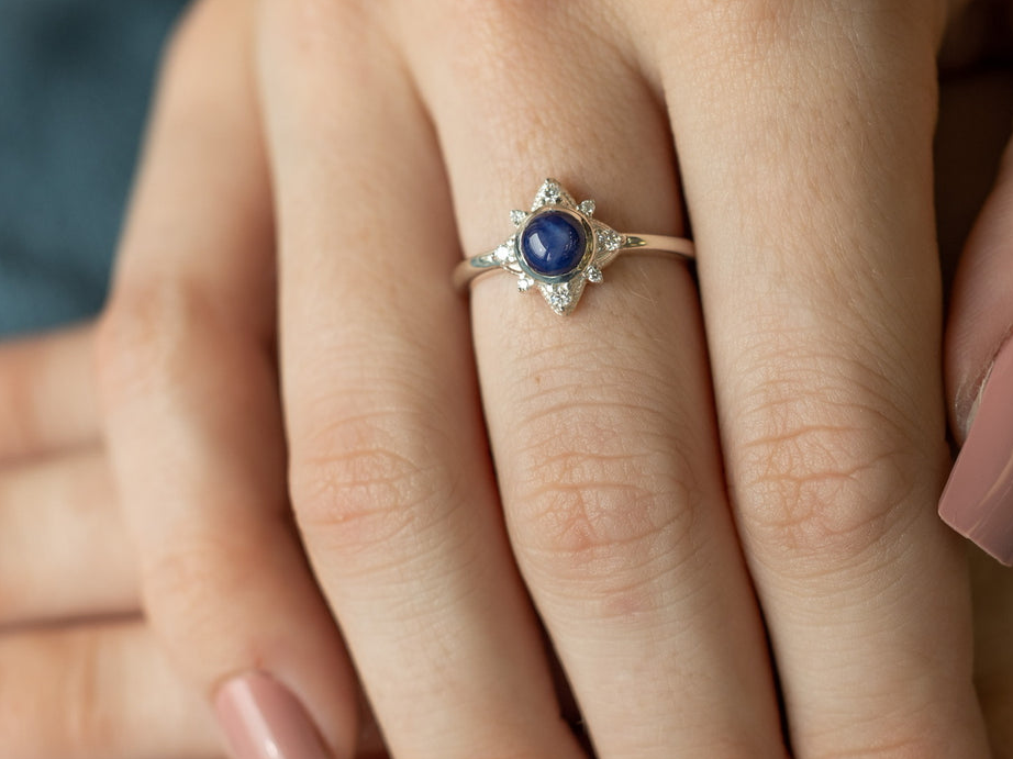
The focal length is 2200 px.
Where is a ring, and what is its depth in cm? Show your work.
Location: (563, 247)
Edges: (459, 264), (688, 236)
Apparent size = √((688 - 459)² + (264 - 236)²) = 231 px
Actual size ≈ 1.8 cm
Distance from the camera = focal length · actual size / apparent size = 2200 · 1.8 / 231 = 17.1 cm
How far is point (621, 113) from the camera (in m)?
0.178
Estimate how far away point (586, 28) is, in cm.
18.0
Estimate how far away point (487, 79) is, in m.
0.181
